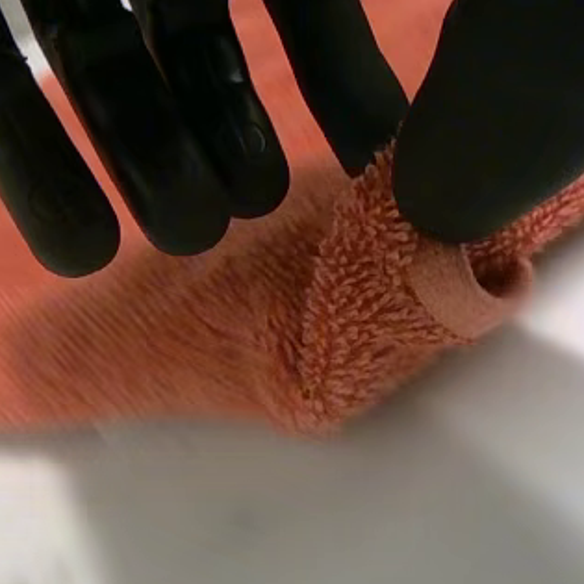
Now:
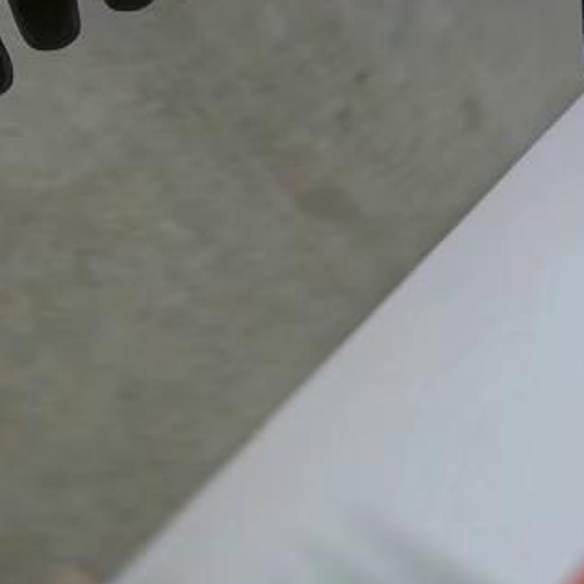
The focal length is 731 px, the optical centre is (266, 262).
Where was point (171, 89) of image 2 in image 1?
out of view
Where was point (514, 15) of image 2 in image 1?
out of view
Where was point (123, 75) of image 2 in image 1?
out of view
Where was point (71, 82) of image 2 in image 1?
out of view
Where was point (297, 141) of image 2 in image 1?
out of view
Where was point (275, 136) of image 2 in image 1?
out of view
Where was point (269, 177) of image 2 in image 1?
out of view
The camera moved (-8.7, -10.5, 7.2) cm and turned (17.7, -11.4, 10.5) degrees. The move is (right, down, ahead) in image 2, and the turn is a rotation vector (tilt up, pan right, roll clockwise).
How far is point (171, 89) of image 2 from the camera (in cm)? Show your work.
Match in image 1: out of view, so can't triangulate
Depth ≈ 61.3 cm
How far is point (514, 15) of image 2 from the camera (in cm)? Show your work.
Match in image 1: out of view, so can't triangulate
Depth ≈ 73.4 cm
